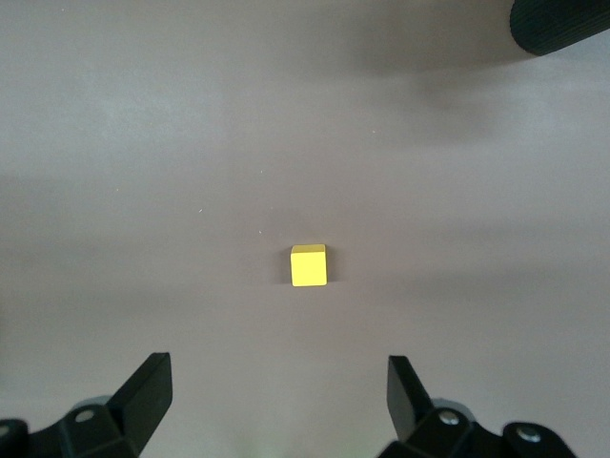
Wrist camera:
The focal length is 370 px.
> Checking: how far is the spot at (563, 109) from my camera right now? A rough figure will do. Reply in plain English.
In this image, the depth of the spot at (563, 109) is roughly 52 cm.
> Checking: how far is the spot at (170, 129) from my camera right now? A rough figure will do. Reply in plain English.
In this image, the depth of the spot at (170, 129) is roughly 54 cm.
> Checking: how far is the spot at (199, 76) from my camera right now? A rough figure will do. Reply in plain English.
In this image, the depth of the spot at (199, 76) is roughly 52 cm.
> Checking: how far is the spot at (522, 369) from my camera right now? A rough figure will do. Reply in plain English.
In this image, the depth of the spot at (522, 369) is roughly 60 cm.
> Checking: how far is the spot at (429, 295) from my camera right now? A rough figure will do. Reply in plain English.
In this image, the depth of the spot at (429, 295) is roughly 58 cm.
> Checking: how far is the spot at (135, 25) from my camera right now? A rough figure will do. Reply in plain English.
In this image, the depth of the spot at (135, 25) is roughly 51 cm.
